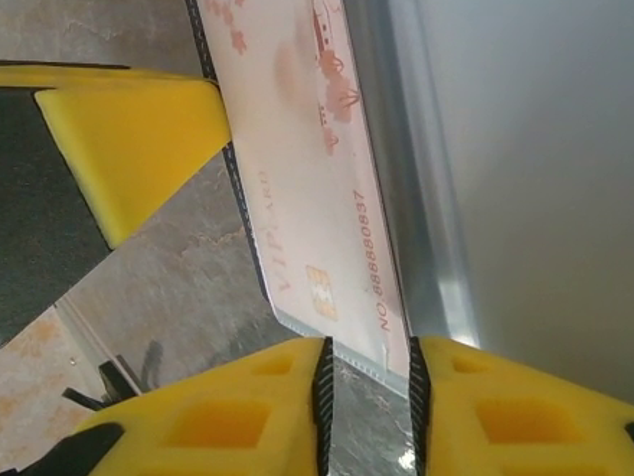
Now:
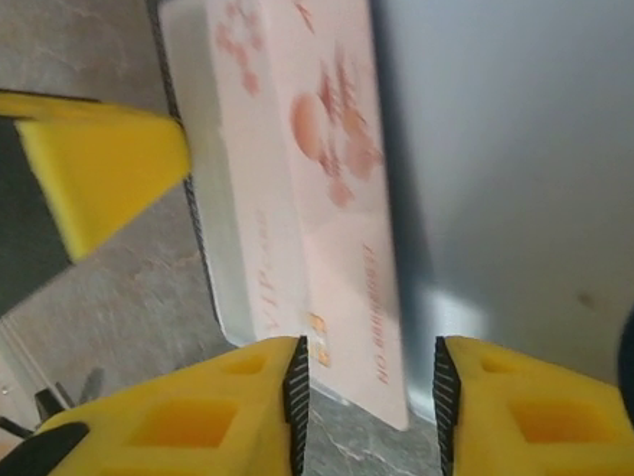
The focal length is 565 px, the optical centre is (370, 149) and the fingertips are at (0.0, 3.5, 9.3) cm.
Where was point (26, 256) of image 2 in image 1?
[60, 244]
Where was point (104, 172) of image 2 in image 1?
[134, 145]
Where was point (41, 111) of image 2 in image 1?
[61, 80]
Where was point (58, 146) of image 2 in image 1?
[82, 117]
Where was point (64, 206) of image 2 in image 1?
[96, 186]
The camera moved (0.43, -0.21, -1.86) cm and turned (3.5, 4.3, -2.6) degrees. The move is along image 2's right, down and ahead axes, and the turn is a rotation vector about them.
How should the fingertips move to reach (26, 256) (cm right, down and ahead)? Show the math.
Match in image 1: (60, 244)
Lens distortion: small
Corrected for the turn = (60, 244) rotated by (-3.5, -4.3, 2.6) degrees = (-7, 269)
Disparity in x = -7 - 26 = -33 px
Pixels from centre = -7 - 370 = -377 px
Depth = (focal length × move right - pixels from centre × move ahead) / disparity = (565 × 0.43 - (-377) × (-1.86)) / (-33) = (242.95 - 701.22) / (-33) = -458.27 / (-33) = 13.9 cm
Right of the camera = (x - centre x) × depth / focal length = (26 - 370) × 13.9 / 565 = -8.5 cm
Down from the camera = (y - centre y) × depth / focal length = (256 - 149) × 13.9 / 565 = 2.6 cm
From the fingertips = (right, down, depth) - fingertips = (-8.5, 2.6, 13.9) - (0.0, 3.5, 9.3) = (-8.5, -0.9, 4.6) cm
Is that point where the fingertips would close? no
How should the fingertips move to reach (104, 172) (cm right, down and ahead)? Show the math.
Match in image 1: (134, 145)
Lens distortion: small
Corrected for the turn = (134, 145) rotated by (-3.5, -4.3, 2.6) degrees = (82, 168)
Disparity in x = 82 - 104 = -22 px
Pixels from centre = 82 - 370 = -288 px
Depth = (focal length × move right - pixels from centre × move ahead) / disparity = (565 × 0.43 - (-288) × (-1.86)) / (-22) = (242.95 - 535.68) / (-22) = -292.73 / (-22) = 13.3 cm
Right of the camera = (x - centre x) × depth / focal length = (104 - 370) × 13.3 / 565 = -6.3 cm
Down from the camera = (y - centre y) × depth / focal length = (172 - 149) × 13.3 / 565 = 0.5 cm
From the fingertips = (right, down, depth) - fingertips = (-6.3, 0.5, 13.3) - (0.0, 3.5, 9.3) = (-6.3, -3.0, 4.0) cm
Is that point where the fingertips would close? no
